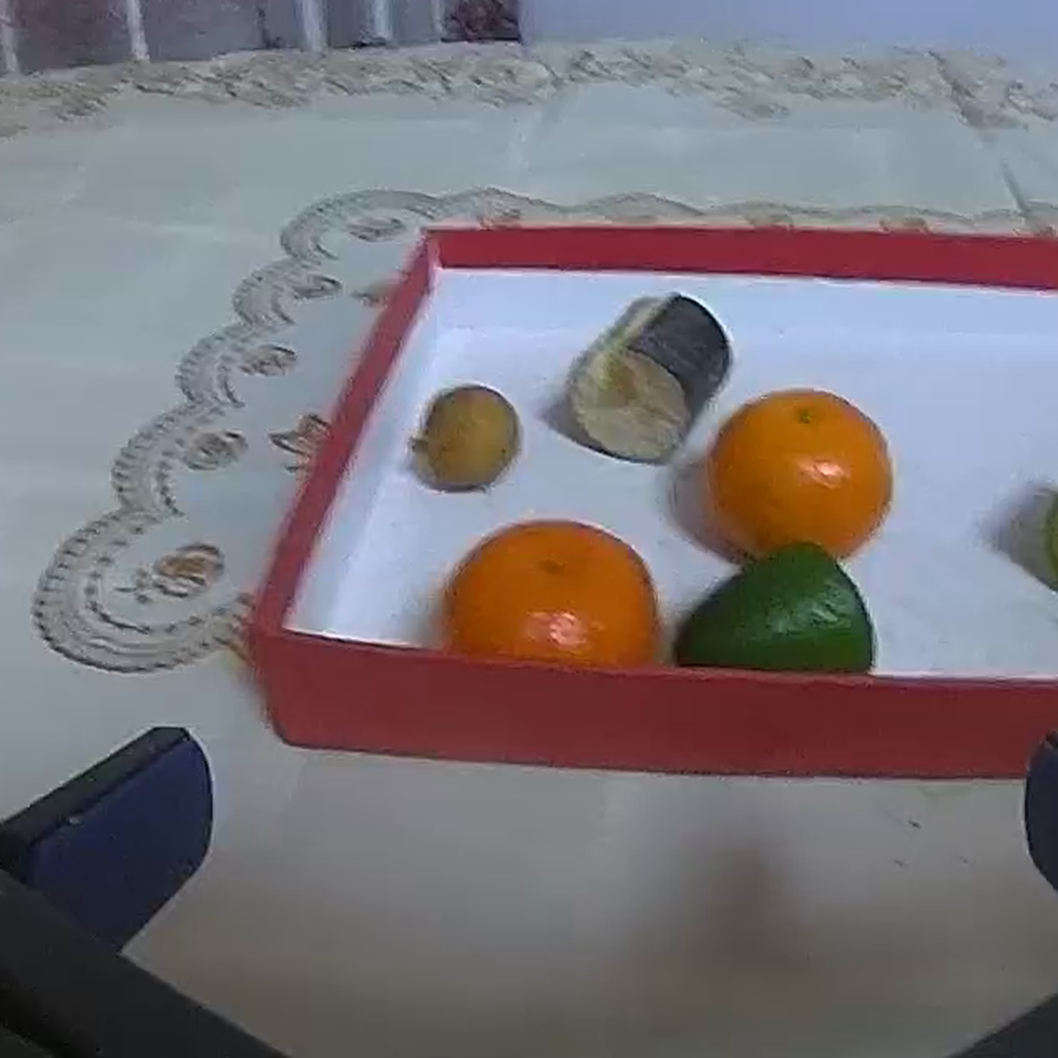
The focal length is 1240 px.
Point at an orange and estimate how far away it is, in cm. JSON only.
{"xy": [798, 460], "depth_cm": 27.3}
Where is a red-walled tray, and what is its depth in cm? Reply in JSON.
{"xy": [1000, 364], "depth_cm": 36.7}
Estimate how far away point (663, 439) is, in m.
0.318
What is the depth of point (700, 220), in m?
0.467
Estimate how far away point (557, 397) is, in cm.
35.2
